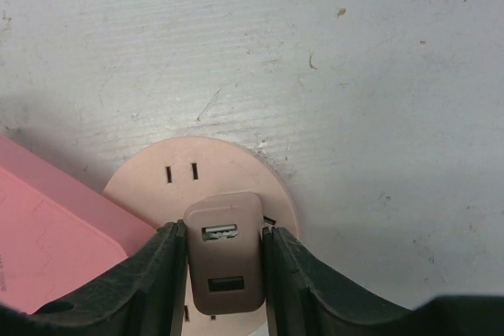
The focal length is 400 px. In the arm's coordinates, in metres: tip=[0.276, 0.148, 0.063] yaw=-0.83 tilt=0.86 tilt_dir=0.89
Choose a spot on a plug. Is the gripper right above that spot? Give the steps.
Plug: at (223, 270)
Spot straight below the gripper: (224, 231)
Gap right in the image ≈ 0.002 m
Gap up in the image ≈ -0.011 m
Image right, in the arm's axes = (cos(yaw), sin(yaw)) = (cos(-0.83), sin(-0.83)) = (0.675, -0.738)
Image up, in the arm's axes = (-sin(yaw), cos(yaw)) = (0.738, 0.675)
Move = gap right × image right + gap up × image up = 0.002 × (0.675, -0.738) + (-0.011) × (0.738, 0.675) = (-0.007, -0.009) m
Target = tip + move = (0.276, 0.148) + (-0.007, -0.009) = (0.269, 0.139) m
Distance to move = √((-0.007)² + (-0.009)²) = 0.011 m
Lined up (within 0.02 m)? 0.011 < 0.02, so yes
